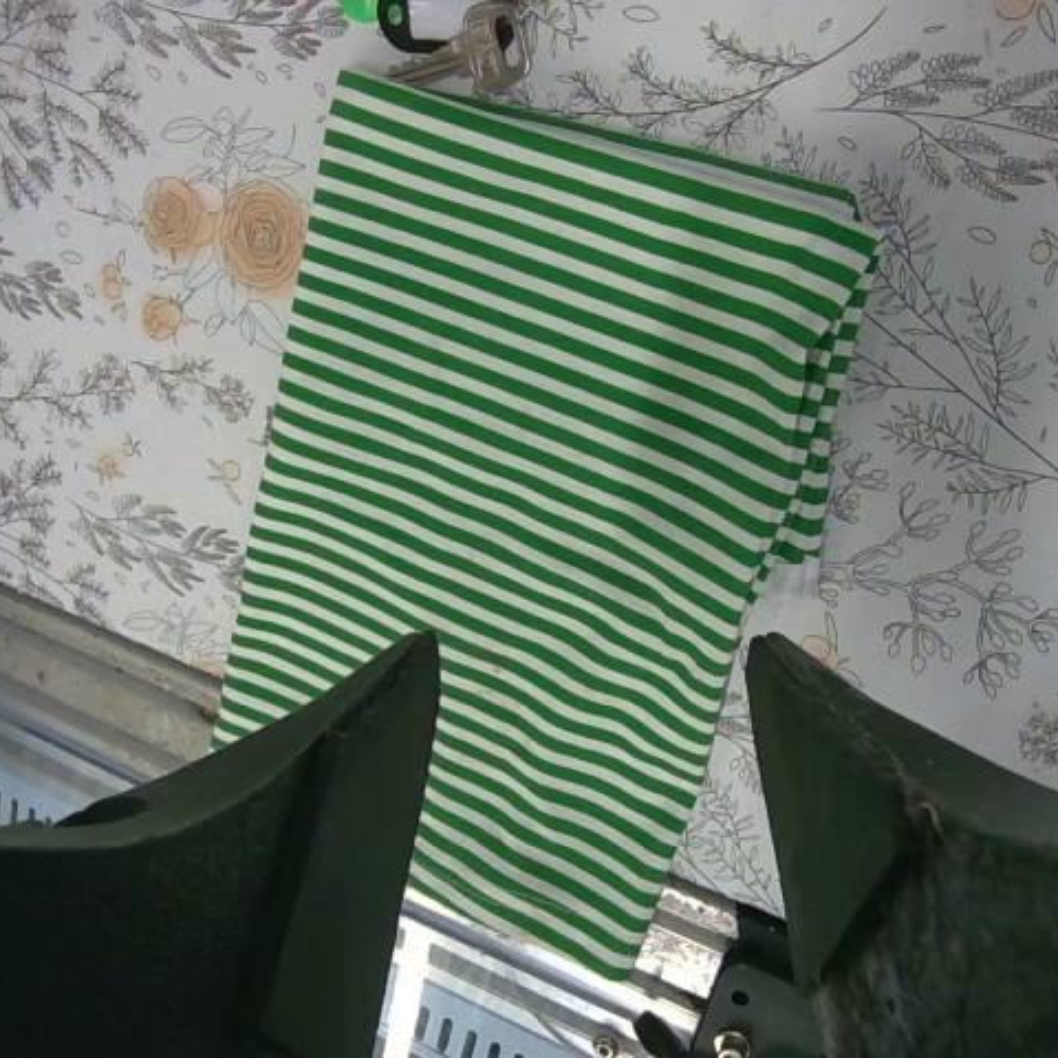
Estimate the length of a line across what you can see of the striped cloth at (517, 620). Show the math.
Real span ≈ 28.0 cm
Edges: (462, 911), (611, 132)
Apparent span = √((611 - 462)² + (911 - 132)²) = 793 px
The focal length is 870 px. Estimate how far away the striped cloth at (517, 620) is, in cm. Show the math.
Depth = focal length · real span / apparent span = 870 · 28.0 / 793 = 30.7 cm
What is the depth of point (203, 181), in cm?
32.0
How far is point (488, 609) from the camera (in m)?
0.310
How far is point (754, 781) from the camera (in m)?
0.301
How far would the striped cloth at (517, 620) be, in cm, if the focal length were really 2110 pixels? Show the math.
Depth = focal length · real span / apparent span = 2110 · 28.0 / 793 = 74.5 cm
